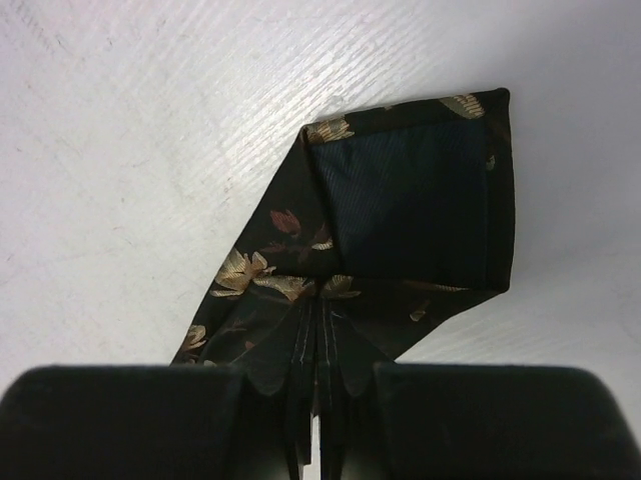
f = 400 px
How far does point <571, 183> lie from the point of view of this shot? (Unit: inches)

4.3 inches

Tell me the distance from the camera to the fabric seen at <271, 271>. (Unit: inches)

5.9 inches

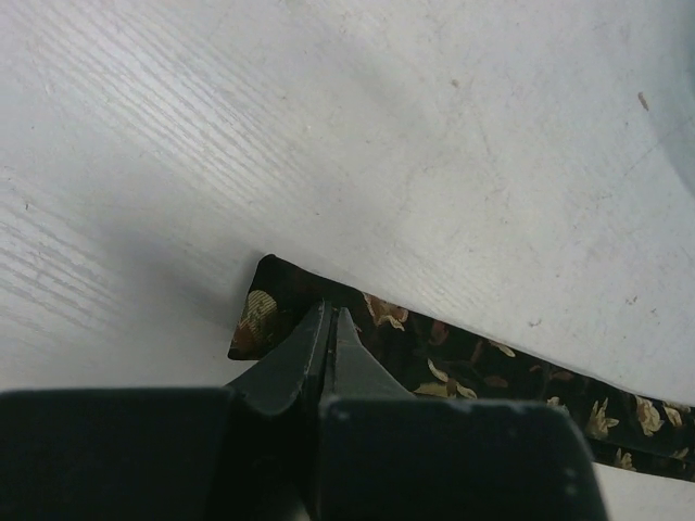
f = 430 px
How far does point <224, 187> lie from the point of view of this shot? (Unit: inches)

5.6 inches

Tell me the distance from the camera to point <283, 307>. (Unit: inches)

6.1 inches

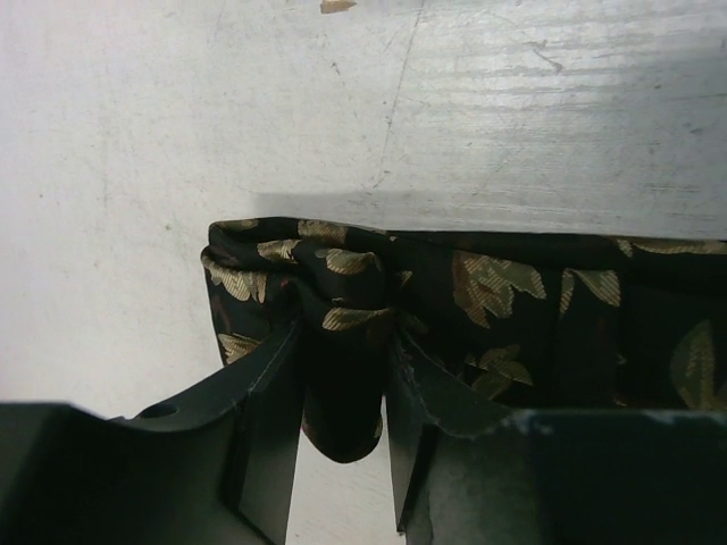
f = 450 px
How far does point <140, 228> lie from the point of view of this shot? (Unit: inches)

8.6 inches

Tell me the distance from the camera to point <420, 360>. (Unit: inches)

4.1 inches

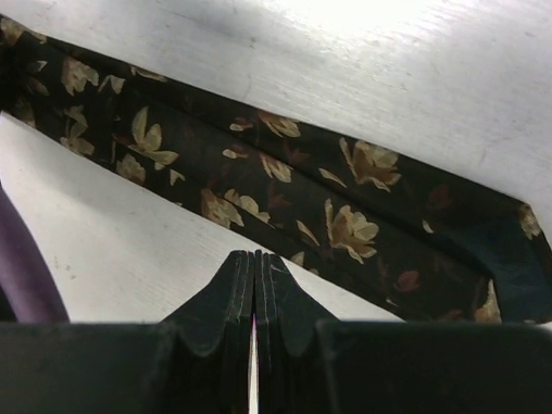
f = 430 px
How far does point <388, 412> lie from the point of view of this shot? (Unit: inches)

1.1 inches

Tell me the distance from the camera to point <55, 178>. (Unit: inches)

11.2 inches

